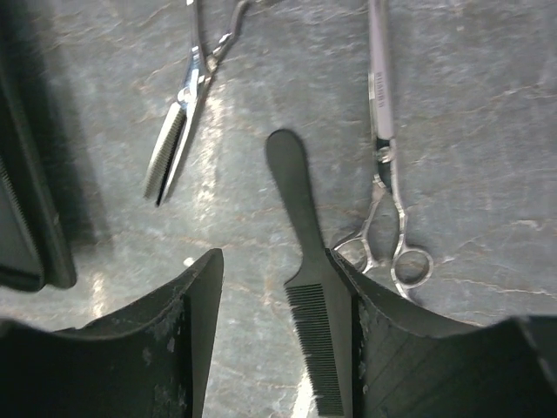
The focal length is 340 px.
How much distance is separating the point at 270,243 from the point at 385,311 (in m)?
0.130

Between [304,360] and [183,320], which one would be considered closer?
[183,320]

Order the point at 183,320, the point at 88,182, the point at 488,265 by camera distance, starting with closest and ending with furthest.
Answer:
the point at 183,320
the point at 488,265
the point at 88,182

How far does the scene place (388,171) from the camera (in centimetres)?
18.0

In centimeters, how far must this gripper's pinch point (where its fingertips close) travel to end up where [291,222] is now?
5.4

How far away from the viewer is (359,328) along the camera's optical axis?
0.276 ft

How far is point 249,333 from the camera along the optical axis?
0.770 ft

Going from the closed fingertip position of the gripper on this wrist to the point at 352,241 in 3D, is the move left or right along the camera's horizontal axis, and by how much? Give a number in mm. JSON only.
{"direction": "right", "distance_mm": 46}

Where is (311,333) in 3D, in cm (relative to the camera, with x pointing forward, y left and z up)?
(22.5, -2.3, -8.2)

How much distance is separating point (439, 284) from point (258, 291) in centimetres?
11.0

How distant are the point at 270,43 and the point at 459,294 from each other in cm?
17.5

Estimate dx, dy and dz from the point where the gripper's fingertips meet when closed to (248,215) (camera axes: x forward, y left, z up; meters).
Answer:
(0.055, 0.015, 0.017)

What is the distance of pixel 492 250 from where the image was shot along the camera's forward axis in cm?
18.5

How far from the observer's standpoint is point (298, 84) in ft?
0.571

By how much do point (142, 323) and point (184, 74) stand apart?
14.8 centimetres

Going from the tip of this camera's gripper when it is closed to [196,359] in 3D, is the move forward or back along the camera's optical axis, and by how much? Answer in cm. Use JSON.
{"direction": "back", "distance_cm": 5.2}

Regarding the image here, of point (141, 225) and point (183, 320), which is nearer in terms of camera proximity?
point (183, 320)

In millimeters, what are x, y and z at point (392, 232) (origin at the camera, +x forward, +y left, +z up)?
(192, -65, -13)

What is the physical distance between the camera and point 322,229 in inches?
7.82

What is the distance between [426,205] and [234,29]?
13.5cm

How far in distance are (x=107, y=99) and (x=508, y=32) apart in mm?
207

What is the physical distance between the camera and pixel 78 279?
9.67 inches

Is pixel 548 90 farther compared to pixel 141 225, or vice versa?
pixel 141 225

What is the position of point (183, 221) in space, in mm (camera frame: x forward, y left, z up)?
(213, 59, -7)

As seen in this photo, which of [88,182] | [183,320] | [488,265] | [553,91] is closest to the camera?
[183,320]

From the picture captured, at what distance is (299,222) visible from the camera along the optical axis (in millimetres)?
199

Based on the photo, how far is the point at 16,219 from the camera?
204 mm
